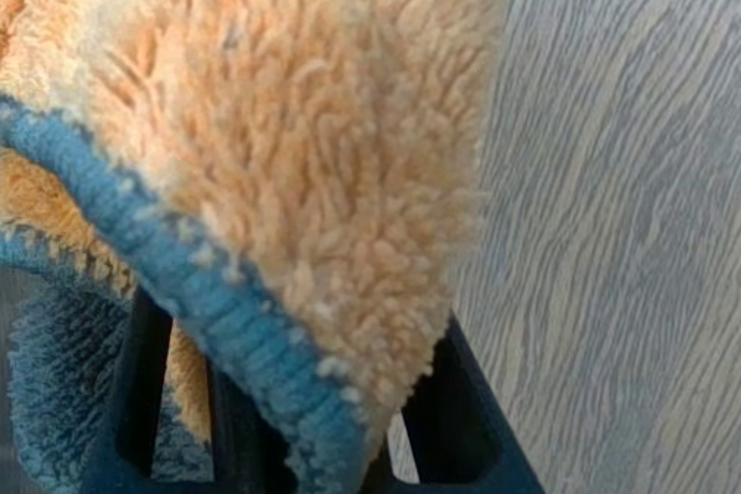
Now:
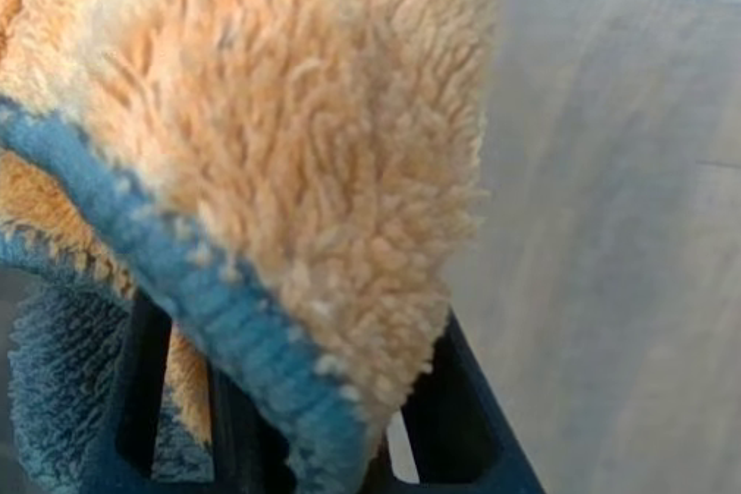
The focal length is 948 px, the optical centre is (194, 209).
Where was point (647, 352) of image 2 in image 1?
[694, 347]
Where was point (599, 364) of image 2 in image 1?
[645, 359]
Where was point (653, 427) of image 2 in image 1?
[699, 422]
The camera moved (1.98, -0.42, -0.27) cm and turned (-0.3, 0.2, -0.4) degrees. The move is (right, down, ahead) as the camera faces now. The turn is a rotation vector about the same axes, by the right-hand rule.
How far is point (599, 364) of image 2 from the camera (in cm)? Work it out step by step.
Match in image 1: (645, 359)
Lens distortion: small
Corrected for the turn = (645, 359) rotated by (0.3, -0.2, 0.4) degrees = (640, 357)
Disparity in x = 640 − 599 = 41 px
Pixels from centre = 640 − 194 = 446 px
Depth = (focal length × move right − pixels from centre × move ahead) / disparity = (948 × 1.98 − 446 × (-0.27)) / 41 = (1877.04 − (-120.42)) / 41 = 1997.46 / 41 = 48.7 cm
